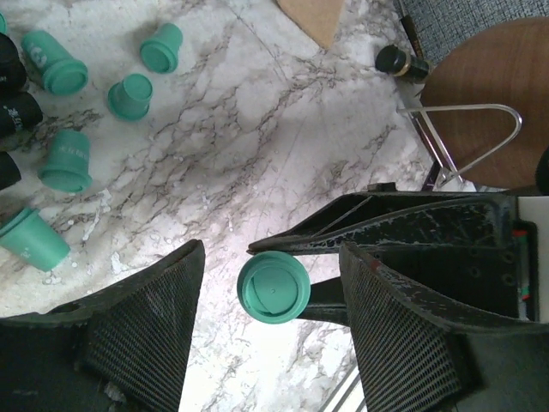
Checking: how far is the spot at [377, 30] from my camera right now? 0.559 m
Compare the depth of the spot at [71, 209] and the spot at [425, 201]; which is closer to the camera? The spot at [425, 201]
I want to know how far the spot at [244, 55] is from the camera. 0.397 m
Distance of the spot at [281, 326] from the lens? 0.369 m
